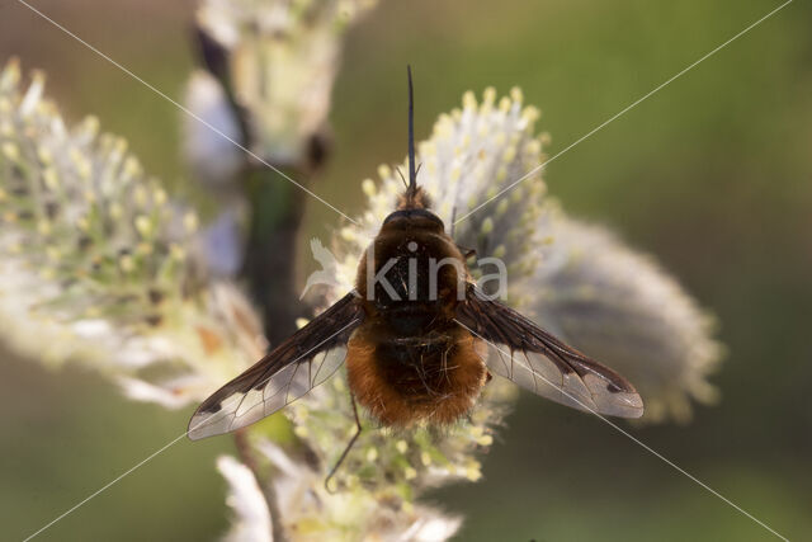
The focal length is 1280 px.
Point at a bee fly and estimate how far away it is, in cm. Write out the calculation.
Location: (414, 340)
Opposite edges: (197, 409), (619, 375)
Size in the image = sqrt((619 - 197)^2 + (409 - 375)^2) = 423 px
Physical size ≈ 2.3 cm
Distance = focal length * physical size / size in the image = 1280 * 2.3 / 423 = 7.0 cm
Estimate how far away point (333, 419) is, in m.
0.074
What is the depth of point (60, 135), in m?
0.083
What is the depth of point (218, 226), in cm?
8.7
